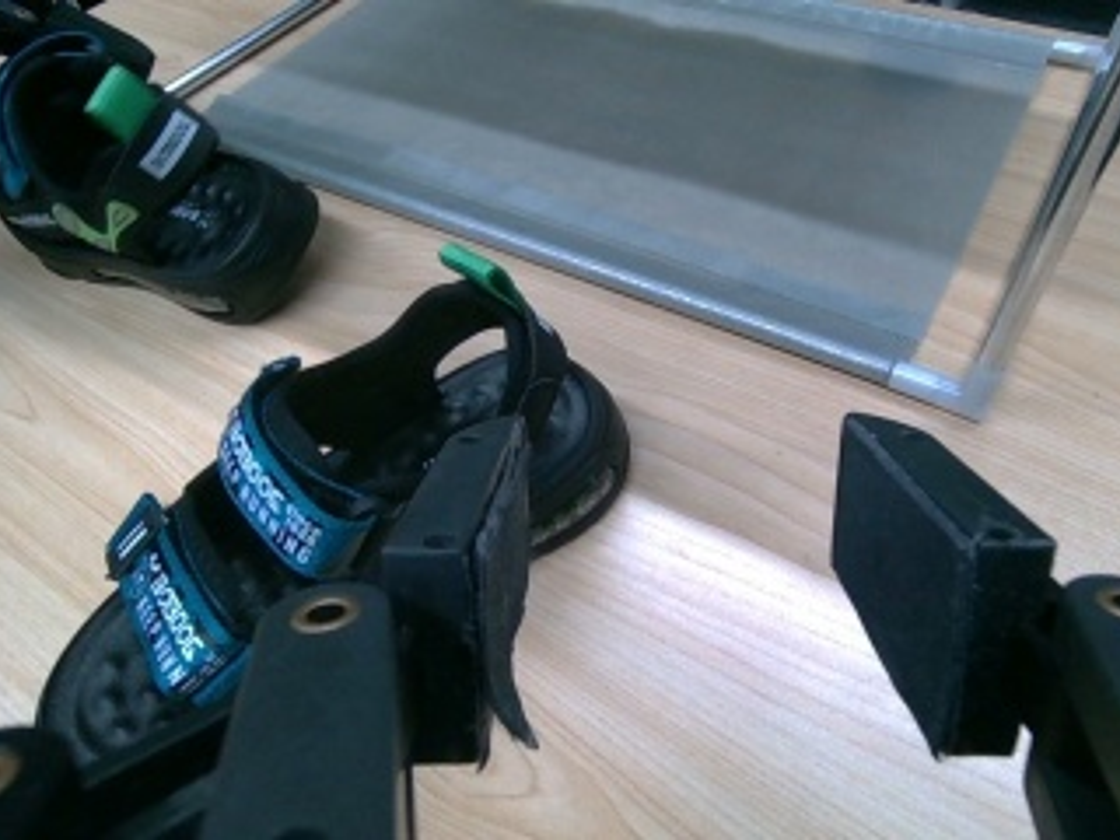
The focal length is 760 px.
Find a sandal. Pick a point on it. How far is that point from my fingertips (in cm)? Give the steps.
Where the fingertips would meet: at (681, 464), depth ≈ 11.2 cm
Sandal: at (274, 526), depth ≈ 17.9 cm
Ahead = object depth - fingertip depth = 17.9 - 11.2 = 6.7 cm
Right of the fingertips ≈ -9.1 cm
Down from the fingertips ≈ 1.9 cm
Total distance = sqrt(ahead^2 + right^2 + down^2) = sqrt(6.7^2 + (-9.1)^2 + 1.9^2) = 11.5 cm
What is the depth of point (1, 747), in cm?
5.5
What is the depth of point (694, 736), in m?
0.220
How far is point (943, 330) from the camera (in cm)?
30.4
